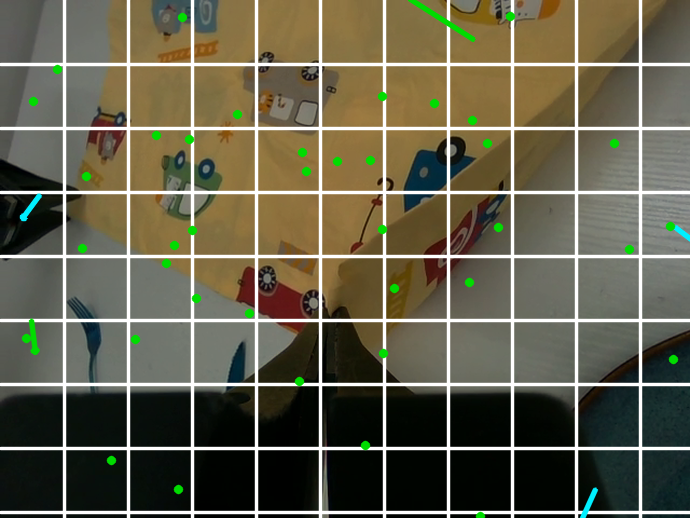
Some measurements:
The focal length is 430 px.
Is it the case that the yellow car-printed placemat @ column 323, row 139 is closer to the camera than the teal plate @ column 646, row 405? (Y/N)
N
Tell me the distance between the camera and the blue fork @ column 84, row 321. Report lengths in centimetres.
43.8 cm
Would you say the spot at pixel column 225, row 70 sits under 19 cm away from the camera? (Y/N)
N
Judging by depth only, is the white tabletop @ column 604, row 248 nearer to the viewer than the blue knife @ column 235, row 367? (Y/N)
Y
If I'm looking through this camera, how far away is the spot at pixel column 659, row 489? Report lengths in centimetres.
17.3 cm
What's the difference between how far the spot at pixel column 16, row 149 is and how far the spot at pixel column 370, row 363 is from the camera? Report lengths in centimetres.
50.1 cm
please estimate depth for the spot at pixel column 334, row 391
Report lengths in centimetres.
7.9 cm
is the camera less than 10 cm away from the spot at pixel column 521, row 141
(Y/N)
N
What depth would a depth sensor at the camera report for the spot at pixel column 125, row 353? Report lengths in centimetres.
40.1 cm
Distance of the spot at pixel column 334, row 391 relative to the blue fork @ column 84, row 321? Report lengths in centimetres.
45.1 cm
